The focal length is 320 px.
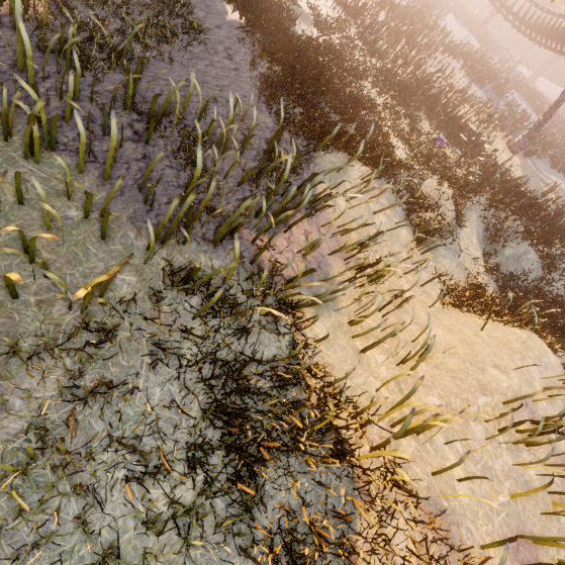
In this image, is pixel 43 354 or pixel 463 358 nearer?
pixel 43 354

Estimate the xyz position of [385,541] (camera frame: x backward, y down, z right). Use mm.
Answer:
(-4518, 3437, 1365)

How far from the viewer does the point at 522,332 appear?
10.4 m

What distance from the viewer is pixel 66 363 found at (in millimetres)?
3407

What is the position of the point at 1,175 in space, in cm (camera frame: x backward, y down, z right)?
(-316, -110, -288)

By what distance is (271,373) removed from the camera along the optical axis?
501cm

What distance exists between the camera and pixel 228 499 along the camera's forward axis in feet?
13.2

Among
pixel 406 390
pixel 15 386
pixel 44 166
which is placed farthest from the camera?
pixel 406 390

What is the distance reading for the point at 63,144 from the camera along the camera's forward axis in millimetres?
4673

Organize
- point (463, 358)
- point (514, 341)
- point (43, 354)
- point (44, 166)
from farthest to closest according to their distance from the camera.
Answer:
point (514, 341), point (463, 358), point (44, 166), point (43, 354)

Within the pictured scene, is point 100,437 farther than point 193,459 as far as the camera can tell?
No

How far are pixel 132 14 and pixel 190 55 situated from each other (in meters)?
1.49

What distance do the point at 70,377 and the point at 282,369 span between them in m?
3.01

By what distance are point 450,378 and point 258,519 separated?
5.38 m

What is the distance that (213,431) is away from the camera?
4061 millimetres

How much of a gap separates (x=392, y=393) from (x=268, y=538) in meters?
3.35

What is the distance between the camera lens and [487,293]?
11608 millimetres

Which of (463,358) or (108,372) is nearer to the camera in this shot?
(108,372)

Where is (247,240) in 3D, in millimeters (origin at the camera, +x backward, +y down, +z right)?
(-5738, -769, -641)

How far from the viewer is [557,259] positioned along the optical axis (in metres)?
14.7

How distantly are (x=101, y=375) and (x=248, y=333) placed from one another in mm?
1899

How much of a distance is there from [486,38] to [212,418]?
2213 inches

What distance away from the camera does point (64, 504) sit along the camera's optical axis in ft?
9.55
